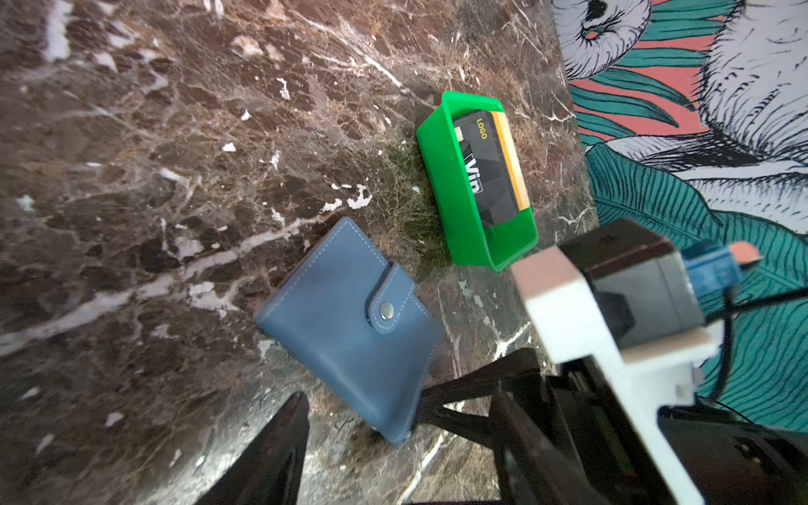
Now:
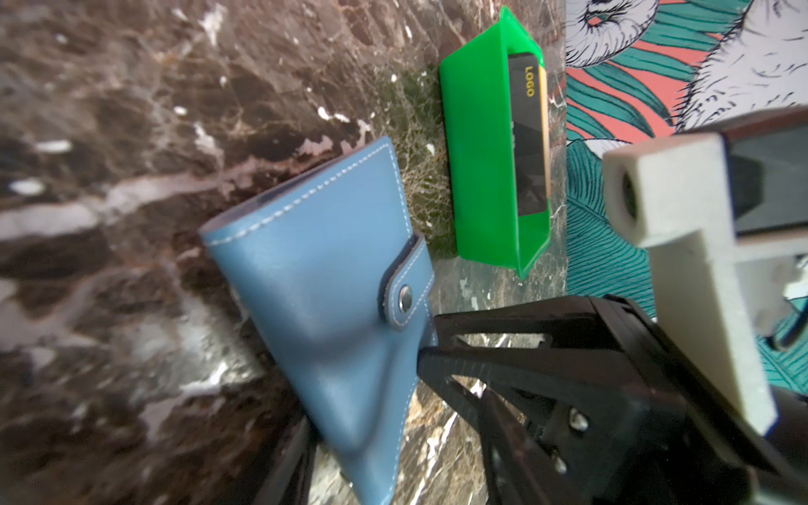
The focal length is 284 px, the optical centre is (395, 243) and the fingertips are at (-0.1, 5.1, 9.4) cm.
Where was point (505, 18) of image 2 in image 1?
[447, 99]
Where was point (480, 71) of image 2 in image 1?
[439, 134]
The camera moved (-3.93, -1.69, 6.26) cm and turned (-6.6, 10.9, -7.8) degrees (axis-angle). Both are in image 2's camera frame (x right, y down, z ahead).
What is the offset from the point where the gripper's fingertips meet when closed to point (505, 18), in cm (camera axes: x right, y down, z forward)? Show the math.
Same point in image 1: (447, 99)
Lens distortion: small
Corrected for the turn = (447, 99) rotated by (6.6, -10.9, 7.8) degrees = (416, 65)
Parallax in x = 416 - 505 = -89 px
Pixels from centre = 416 - 395 = 21 px
Depth = (focal length * move right - pixels from centre * move ahead) / parallax = (284 * (-3.93) - 21 * 6.26) / (-89) = (-1116.12 - 131.46) / (-89) = -1247.58 / (-89) = 14.0 cm
Right of the camera ~ 5.4 cm
Down from the camera ~ -10.4 cm
From the fingertips = (right, down, depth) - fingertips = (5.4, -10.4, 14.0) - (-0.1, 5.1, 9.4) = (5.5, -15.5, 4.6) cm
Between the fingers? no
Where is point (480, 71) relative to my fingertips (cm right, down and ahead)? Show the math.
Same point in image 1: (439, 134)
Lens distortion: small
Corrected for the turn = (439, 134) rotated by (6.6, -10.9, 7.8) degrees = (403, 100)
Parallax in x = 403 - 480 = -77 px
Pixels from centre = 403 - 395 = 8 px
Depth = (focal length * move right - pixels from centre * move ahead) / parallax = (284 * (-3.93) - 8 * 6.26) / (-77) = (-1116.12 - 50.08) / (-77) = -1166.2 / (-77) = 15.1 cm
Right of the camera ~ 4.6 cm
Down from the camera ~ -8.6 cm
From the fingertips = (right, down, depth) - fingertips = (4.6, -8.6, 15.1) - (-0.1, 5.1, 9.4) = (4.7, -13.7, 5.7) cm
Between the fingers? no
